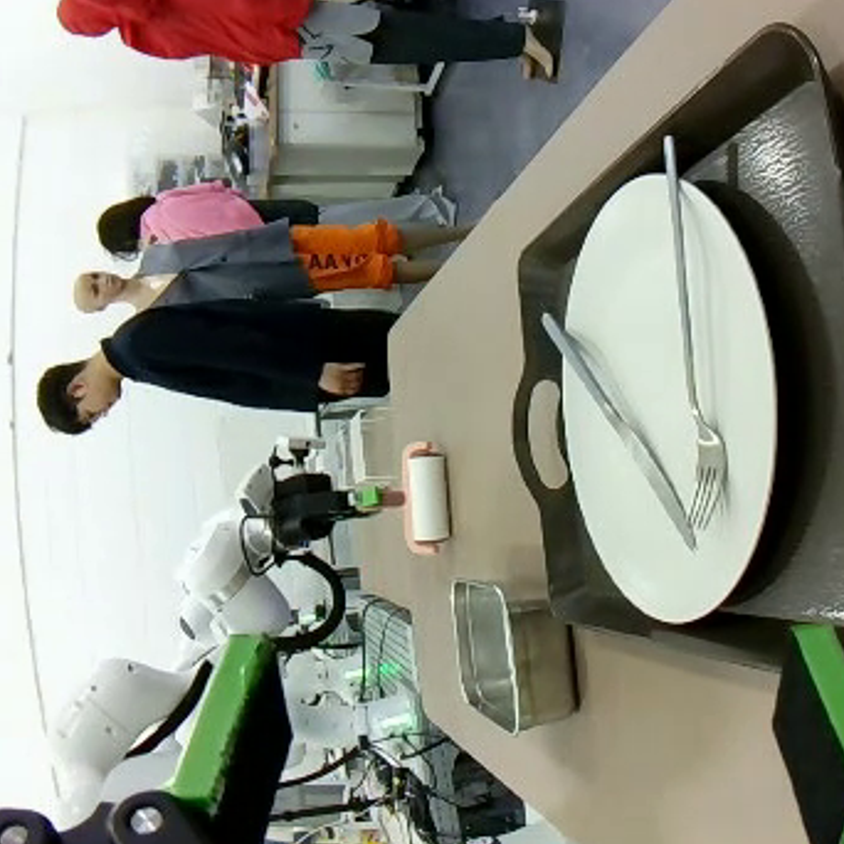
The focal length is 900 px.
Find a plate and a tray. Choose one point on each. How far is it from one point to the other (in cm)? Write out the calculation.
Plate: at (625, 280), depth ≈ 54.4 cm
Tray: at (761, 132), depth ≈ 42.6 cm
Gap across the image ≈ 8.4 cm
Depth gap = 54.4 - 42.6 = 11.8 cm
Straight-line distance = √(gap across the image² + depth gap²) = √(8.4² + 11.8²) = 14.5 cm
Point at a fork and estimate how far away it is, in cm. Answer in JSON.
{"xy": [711, 450], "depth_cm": 46.9}
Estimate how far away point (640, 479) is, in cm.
55.7
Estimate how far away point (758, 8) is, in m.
0.42
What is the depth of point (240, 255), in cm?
314.8
